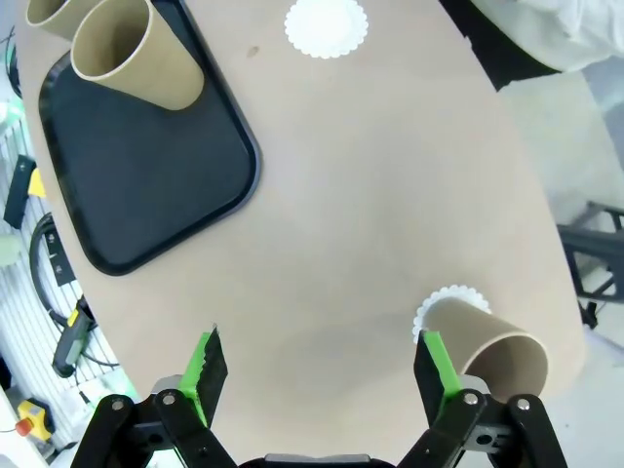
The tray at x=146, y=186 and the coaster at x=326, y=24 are 28.7 cm apart.
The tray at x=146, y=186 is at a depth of 38.9 cm.
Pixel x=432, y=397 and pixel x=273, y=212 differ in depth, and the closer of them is pixel x=432, y=397.
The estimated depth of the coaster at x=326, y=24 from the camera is 35.9 cm.
